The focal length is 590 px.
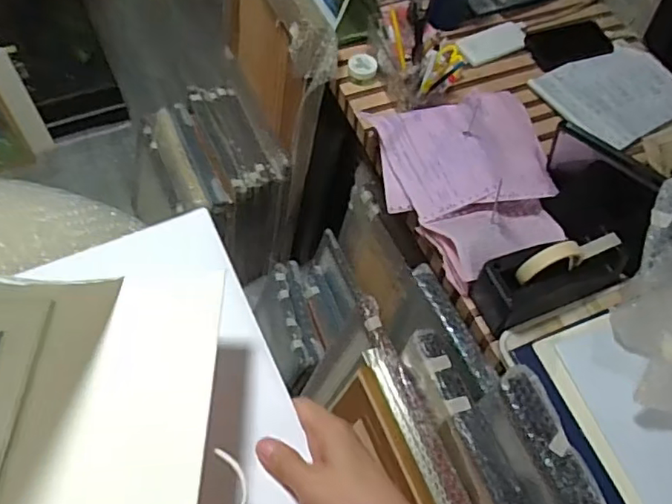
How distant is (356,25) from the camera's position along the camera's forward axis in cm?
105.3

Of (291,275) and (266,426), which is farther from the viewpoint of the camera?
(291,275)

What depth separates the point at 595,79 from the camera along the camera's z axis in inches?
41.90

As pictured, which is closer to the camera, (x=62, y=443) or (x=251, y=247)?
(x=62, y=443)

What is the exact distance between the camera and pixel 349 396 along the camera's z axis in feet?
2.915

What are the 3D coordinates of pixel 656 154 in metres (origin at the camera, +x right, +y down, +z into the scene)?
(0.508, -0.155, 0.925)

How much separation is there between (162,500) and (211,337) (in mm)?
107

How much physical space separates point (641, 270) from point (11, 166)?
171.9cm

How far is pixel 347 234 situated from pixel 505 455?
691mm

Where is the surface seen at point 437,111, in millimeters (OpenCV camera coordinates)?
(155, -214, 903)

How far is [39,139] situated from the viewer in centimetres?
177.7

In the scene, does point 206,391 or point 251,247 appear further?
point 251,247

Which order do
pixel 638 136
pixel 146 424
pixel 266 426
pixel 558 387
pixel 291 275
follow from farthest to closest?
pixel 291 275 > pixel 638 136 > pixel 558 387 > pixel 266 426 > pixel 146 424

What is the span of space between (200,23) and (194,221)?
6.396ft

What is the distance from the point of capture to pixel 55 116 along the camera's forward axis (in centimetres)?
180.0

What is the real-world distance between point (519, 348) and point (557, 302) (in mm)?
86

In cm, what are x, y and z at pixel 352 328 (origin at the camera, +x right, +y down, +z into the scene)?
(2.7, 12.7, 98.2)

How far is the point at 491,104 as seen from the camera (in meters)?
0.973

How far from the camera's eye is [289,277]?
4.549 ft

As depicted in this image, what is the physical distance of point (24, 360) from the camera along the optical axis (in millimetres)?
428

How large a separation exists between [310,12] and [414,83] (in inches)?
9.23

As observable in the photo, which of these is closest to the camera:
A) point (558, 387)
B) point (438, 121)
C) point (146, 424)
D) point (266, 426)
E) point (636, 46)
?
point (146, 424)

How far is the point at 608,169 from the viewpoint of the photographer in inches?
30.48
